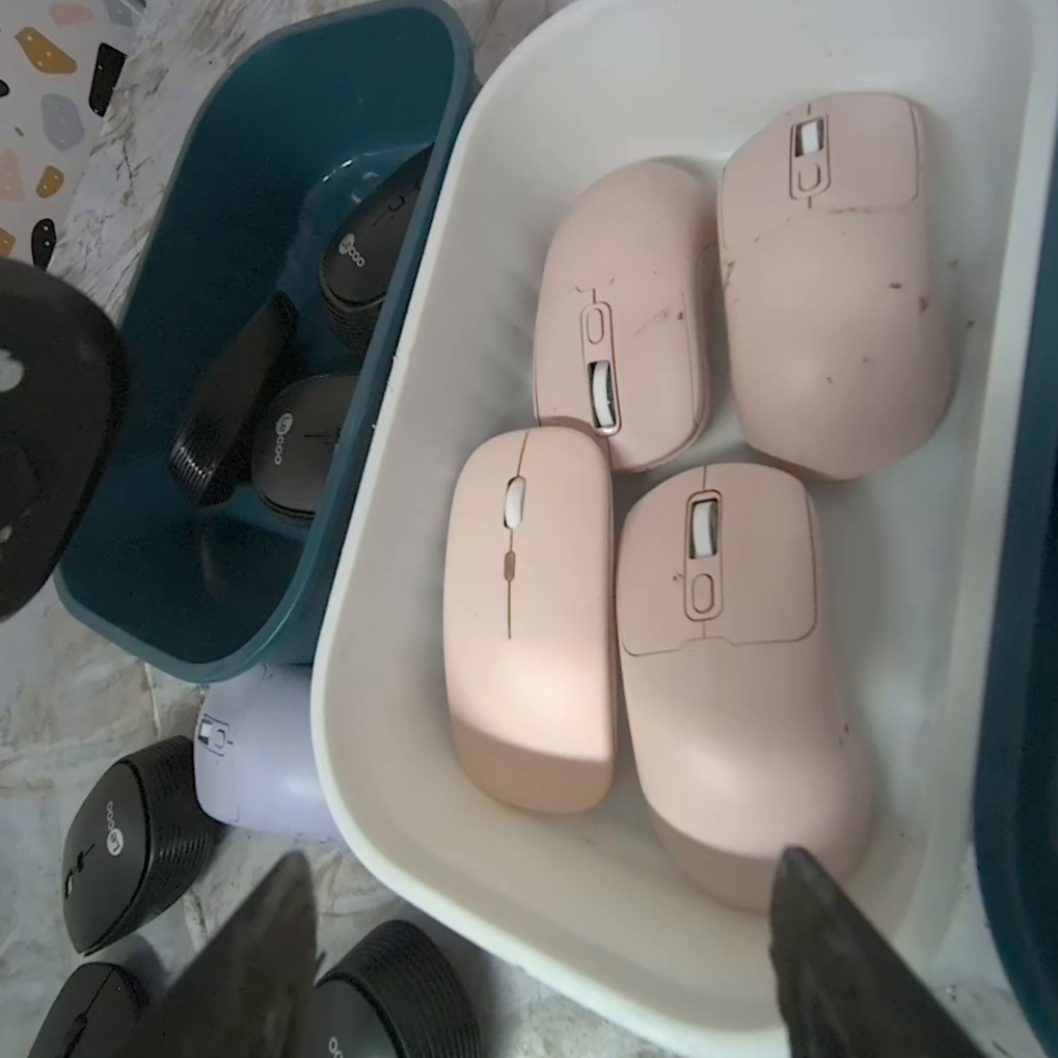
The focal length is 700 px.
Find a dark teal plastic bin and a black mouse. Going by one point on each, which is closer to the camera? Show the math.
Dark teal plastic bin: at (204, 589), depth ≈ 32.4 cm
Black mouse: at (301, 425), depth ≈ 28.0 cm
Comparison: 28.0 < 32.4
Closer: black mouse
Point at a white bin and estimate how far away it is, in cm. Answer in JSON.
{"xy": [910, 0], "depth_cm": 17.9}
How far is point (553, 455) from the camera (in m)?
0.21
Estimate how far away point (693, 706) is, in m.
0.17
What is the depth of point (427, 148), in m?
0.30
